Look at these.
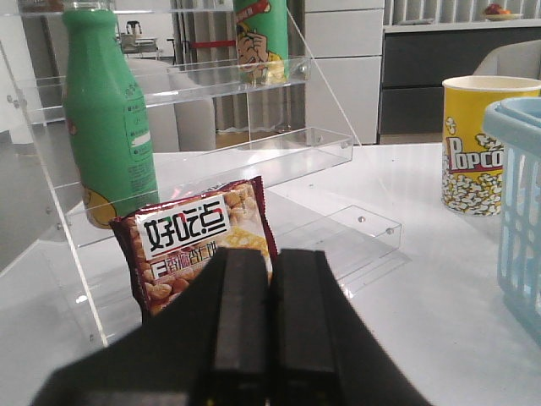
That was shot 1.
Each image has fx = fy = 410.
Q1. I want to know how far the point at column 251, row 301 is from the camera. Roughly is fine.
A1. 89 mm

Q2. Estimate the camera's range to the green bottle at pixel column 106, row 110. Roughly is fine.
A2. 333 mm

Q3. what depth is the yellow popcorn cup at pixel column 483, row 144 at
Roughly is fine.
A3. 535 mm

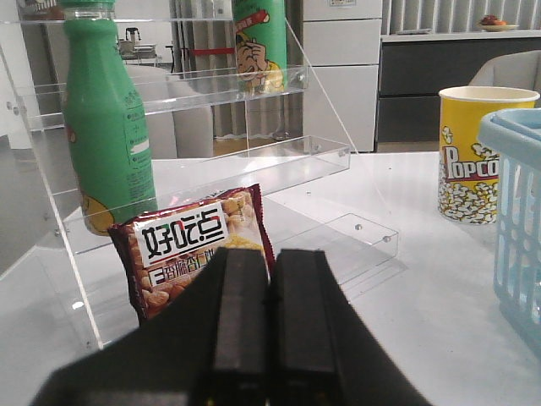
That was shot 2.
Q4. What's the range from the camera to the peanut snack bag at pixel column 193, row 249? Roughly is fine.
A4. 355 mm

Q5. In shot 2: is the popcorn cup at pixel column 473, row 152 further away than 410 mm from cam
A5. yes

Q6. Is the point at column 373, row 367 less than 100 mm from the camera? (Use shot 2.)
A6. yes

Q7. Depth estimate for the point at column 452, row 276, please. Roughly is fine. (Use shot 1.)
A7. 452 mm

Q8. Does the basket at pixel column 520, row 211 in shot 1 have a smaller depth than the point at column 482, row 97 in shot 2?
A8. yes

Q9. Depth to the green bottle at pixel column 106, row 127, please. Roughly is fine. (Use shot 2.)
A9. 336 mm

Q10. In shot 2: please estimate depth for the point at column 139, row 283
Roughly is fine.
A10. 333 mm

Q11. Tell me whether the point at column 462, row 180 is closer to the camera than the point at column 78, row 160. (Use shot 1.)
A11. no

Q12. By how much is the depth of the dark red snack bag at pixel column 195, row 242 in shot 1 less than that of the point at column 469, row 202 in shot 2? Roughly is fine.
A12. 217 mm

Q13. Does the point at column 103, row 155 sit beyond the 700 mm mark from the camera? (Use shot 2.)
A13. no

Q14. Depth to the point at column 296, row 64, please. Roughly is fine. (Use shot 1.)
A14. 530 mm

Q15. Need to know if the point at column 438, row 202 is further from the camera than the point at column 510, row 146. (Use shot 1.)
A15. yes

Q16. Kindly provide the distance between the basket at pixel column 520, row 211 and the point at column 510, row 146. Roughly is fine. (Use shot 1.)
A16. 70 mm

